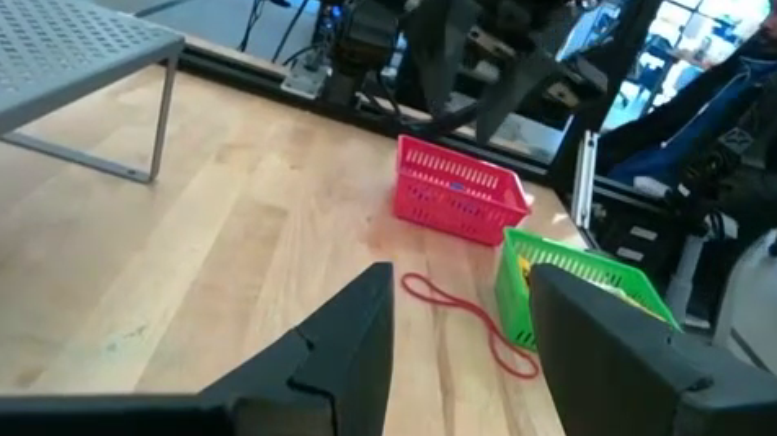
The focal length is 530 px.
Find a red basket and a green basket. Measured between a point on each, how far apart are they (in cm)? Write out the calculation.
Red basket: at (461, 196), depth ≈ 55.7 cm
Green basket: at (627, 281), depth ≈ 51.3 cm
Gap across the image ≈ 17.9 cm
Depth gap = 55.7 - 51.3 = 4.4 cm
Straight-line distance = sqrt(gap across the image^2 + depth gap^2) = sqrt(17.9^2 + 4.4^2) = 18.4 cm
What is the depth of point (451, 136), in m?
0.843
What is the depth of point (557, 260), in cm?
51.2
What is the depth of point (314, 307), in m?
0.398
